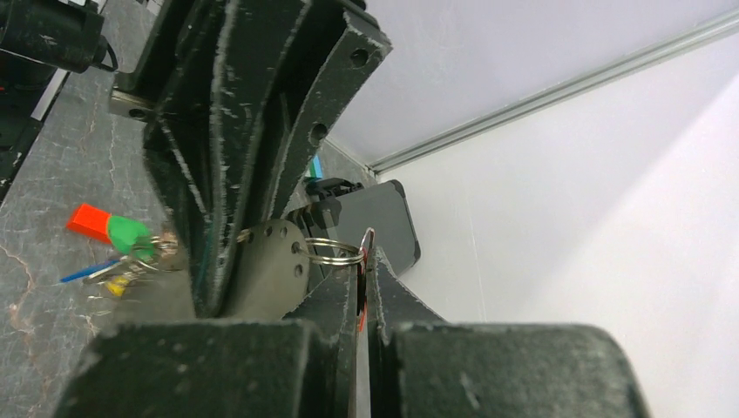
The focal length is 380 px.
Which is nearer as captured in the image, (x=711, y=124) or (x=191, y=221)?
(x=191, y=221)

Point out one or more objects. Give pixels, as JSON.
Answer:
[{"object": "round wire ring", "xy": [335, 252]}]

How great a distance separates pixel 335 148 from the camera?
0.966 metres

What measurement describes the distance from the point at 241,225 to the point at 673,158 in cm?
82.0

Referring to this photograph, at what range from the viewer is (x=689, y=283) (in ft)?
1.993

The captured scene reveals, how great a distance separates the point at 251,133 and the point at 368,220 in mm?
628

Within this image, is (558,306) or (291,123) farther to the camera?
(558,306)

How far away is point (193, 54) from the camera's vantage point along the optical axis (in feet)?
0.425

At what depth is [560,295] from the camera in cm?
71.5

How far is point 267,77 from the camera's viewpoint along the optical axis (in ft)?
0.410

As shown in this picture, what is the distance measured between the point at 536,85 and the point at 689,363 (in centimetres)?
60.0

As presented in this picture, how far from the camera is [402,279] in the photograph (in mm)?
941

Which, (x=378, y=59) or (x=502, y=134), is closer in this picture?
(x=378, y=59)

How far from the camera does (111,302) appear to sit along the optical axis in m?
0.440

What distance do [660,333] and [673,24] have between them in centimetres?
57.9

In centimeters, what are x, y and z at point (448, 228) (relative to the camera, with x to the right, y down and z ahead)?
(19.5, 4.4, 91.3)

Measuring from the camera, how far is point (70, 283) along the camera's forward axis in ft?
1.356

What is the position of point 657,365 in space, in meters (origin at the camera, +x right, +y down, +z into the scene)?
(0.461, 0.247, 0.593)
